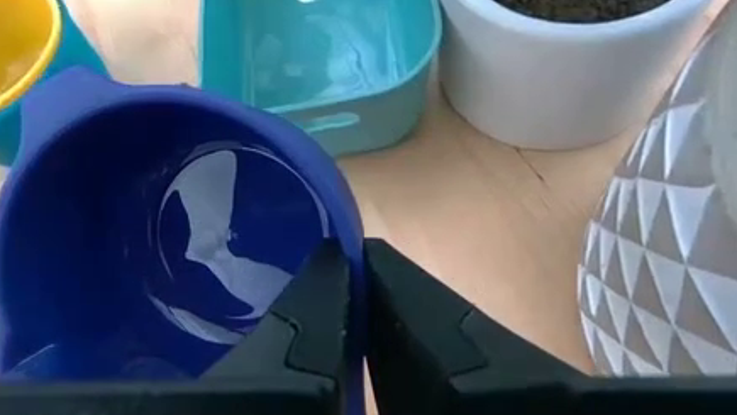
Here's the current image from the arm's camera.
- Can you tell me which is farther away, the surface at x=188, y=307 or the surface at x=576, y=27?
- The surface at x=576, y=27, by depth.
- Distance between the surface at x=188, y=307 and the surface at x=680, y=344 please
- They're about 11.0 centimeters apart.
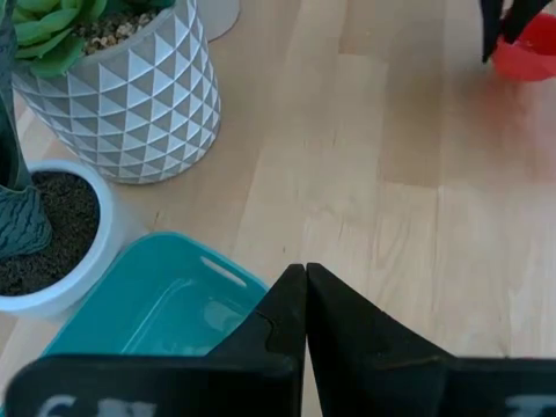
- Can you tell me which is farther away, the surface at x=12, y=317 or the surface at x=165, y=67?
- The surface at x=12, y=317, by depth.
- Distance between the surface at x=90, y=257 and the surface at x=381, y=112 please
- They're about 25.5 centimeters apart.
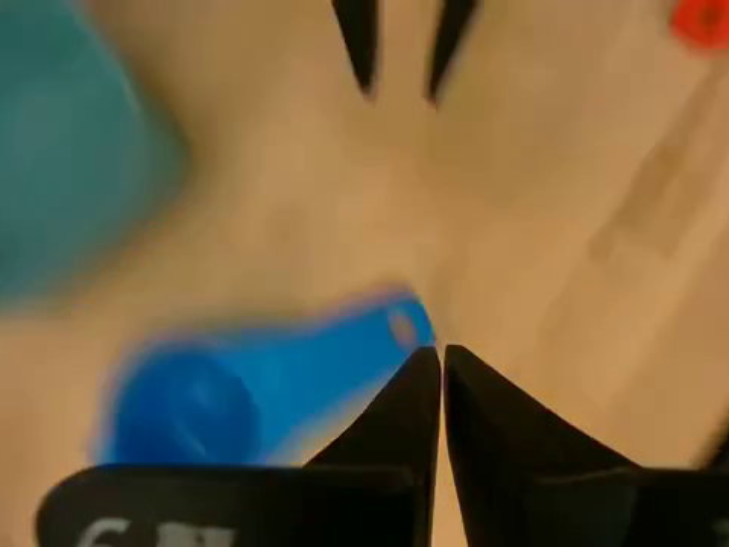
- Can you tell me which is farther away, the surface at x=638, y=58 or the surface at x=9, y=172?
- The surface at x=9, y=172, by depth.
- Distance between the surface at x=391, y=73 and the surface at x=699, y=373 please
- They're about 21.7 centimeters apart.
